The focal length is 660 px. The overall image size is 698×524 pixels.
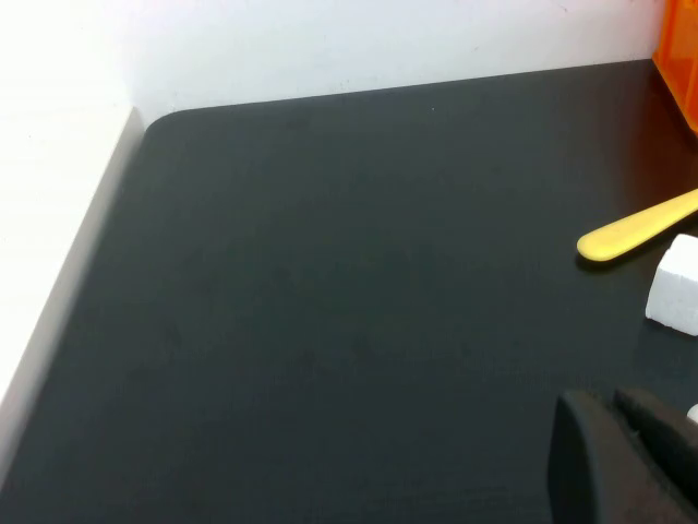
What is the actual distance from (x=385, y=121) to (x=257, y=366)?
248mm

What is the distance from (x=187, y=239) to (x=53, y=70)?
234 millimetres

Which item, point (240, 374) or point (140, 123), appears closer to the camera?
point (240, 374)

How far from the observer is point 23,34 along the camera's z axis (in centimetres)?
53.0

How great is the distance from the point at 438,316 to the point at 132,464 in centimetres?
16.7

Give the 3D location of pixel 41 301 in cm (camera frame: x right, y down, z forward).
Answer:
(-18.0, 1.8, 39.5)

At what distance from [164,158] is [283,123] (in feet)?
0.317

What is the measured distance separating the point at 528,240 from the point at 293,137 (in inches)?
8.28

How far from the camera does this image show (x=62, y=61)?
543mm

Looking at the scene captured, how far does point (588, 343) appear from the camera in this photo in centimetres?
32.3

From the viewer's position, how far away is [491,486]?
275 millimetres

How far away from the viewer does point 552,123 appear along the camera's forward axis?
47.7cm

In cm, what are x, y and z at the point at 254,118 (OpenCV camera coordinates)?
(-7.4, -12.4, 53.9)

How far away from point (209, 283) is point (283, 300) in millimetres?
50

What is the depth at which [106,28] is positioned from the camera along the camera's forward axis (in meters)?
0.526

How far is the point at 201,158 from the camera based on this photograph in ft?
1.644

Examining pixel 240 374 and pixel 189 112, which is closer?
pixel 240 374

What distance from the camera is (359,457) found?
0.963 ft

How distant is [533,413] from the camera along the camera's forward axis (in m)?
0.298

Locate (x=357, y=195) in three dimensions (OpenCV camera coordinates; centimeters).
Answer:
(0.8, -5.0, 44.0)
